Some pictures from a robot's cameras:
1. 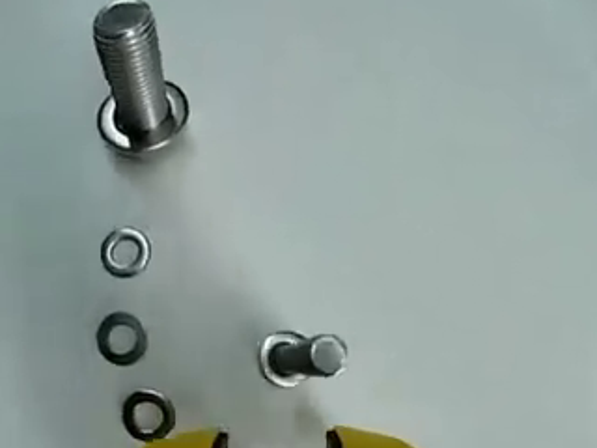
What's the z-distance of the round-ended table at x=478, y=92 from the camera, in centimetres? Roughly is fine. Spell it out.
twenty-one centimetres
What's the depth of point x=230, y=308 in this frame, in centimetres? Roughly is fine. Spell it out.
fourteen centimetres
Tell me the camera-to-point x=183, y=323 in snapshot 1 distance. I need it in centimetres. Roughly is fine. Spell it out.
thirteen centimetres
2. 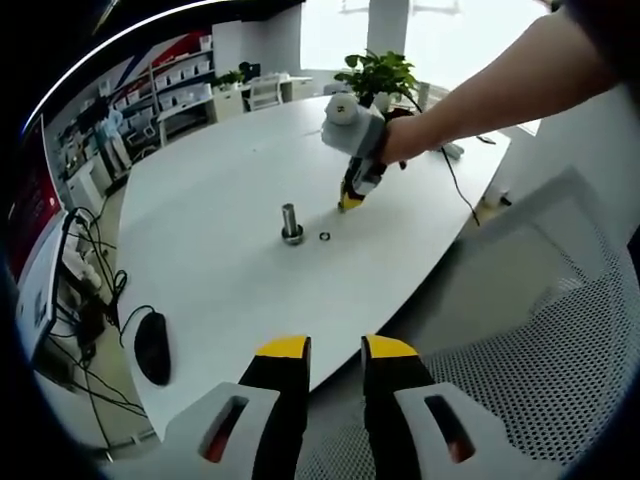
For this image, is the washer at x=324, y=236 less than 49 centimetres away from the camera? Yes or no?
yes
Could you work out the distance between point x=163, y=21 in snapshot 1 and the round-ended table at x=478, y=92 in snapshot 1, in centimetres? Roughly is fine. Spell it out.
eighteen centimetres
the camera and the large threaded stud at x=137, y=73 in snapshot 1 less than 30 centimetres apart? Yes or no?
yes
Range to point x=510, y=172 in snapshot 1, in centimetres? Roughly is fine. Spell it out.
nineteen centimetres
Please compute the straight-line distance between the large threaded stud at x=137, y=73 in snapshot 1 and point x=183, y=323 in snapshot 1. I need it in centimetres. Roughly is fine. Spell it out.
nine centimetres
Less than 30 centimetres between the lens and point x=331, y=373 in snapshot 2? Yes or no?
yes
